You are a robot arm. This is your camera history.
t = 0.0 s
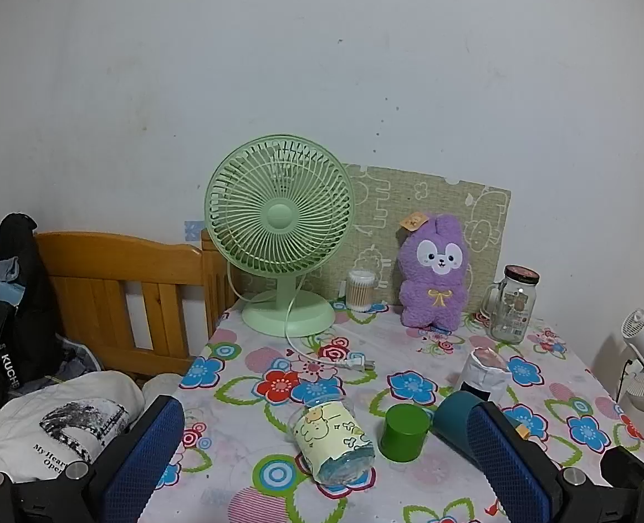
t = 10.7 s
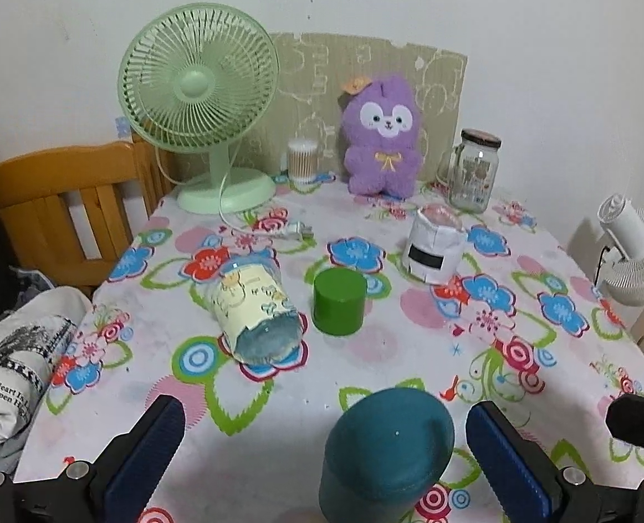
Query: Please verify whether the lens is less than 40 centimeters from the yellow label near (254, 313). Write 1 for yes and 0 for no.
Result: 1
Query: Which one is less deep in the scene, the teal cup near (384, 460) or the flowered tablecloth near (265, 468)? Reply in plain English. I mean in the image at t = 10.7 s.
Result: the teal cup
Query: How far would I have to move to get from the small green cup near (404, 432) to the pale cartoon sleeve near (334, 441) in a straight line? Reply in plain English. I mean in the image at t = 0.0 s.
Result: 8.0 centimeters
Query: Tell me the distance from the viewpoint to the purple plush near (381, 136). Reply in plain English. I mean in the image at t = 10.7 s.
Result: Estimated at 54.3 centimeters.
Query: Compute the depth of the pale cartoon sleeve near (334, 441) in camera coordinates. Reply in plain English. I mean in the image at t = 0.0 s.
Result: About 27.8 centimeters.
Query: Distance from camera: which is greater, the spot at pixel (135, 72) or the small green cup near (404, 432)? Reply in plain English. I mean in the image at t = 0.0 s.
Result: The farther one is the spot at pixel (135, 72).
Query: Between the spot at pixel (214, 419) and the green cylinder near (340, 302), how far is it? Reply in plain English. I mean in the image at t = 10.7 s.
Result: ~14.6 centimeters
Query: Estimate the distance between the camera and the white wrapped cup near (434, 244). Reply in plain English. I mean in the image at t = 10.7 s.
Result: 36.5 centimeters, roughly.
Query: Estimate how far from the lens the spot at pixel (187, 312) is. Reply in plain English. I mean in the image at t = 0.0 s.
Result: Estimated at 75.1 centimeters.
